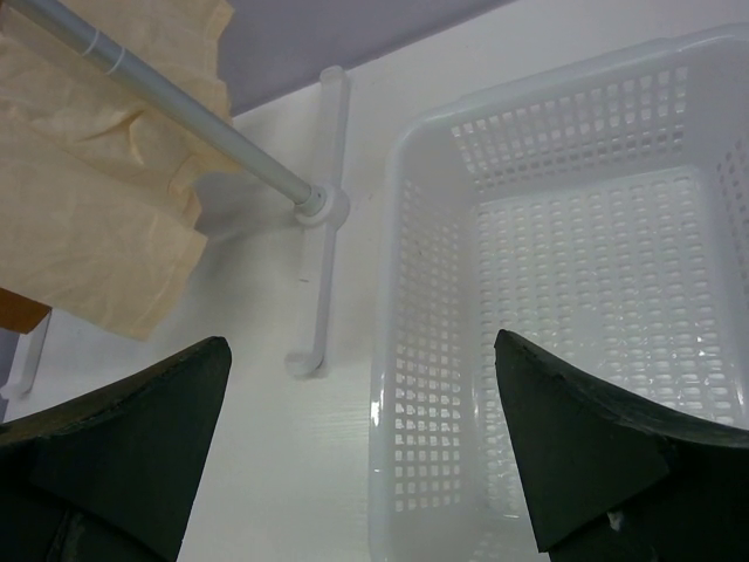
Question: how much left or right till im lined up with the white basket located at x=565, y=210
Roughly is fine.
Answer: 7 in to the right

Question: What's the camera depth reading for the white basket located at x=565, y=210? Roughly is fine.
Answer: ~15 in

